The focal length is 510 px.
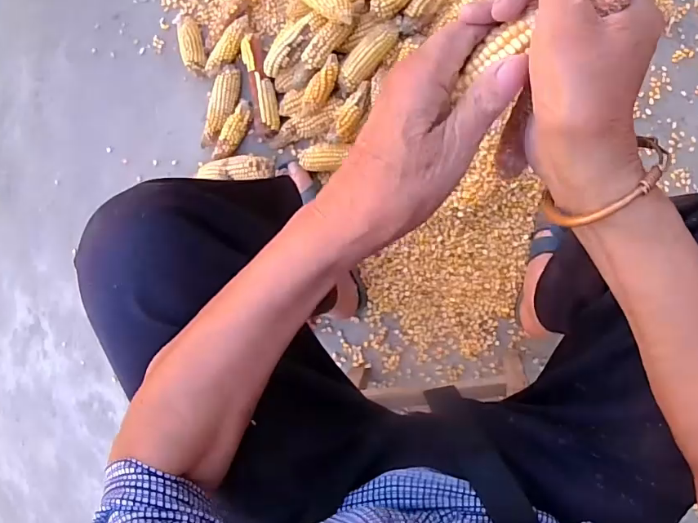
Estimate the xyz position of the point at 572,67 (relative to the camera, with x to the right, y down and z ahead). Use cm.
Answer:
(8.7, -8.1, 18.0)

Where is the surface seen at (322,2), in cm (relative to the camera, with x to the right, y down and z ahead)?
(-5.5, -34.1, 61.3)

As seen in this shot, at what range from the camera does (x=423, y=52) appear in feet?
0.724

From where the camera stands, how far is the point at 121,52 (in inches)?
30.84

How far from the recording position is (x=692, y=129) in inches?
24.54

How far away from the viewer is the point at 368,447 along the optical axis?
0.391 meters

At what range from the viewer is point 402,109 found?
222 millimetres

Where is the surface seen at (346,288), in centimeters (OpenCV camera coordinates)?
(-0.4, 4.0, 75.4)

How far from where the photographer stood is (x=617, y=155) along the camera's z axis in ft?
0.635

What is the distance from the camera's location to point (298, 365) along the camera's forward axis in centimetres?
43.7

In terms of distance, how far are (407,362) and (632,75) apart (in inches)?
25.47

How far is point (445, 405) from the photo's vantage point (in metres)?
0.427

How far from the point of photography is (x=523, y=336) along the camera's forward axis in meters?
0.733
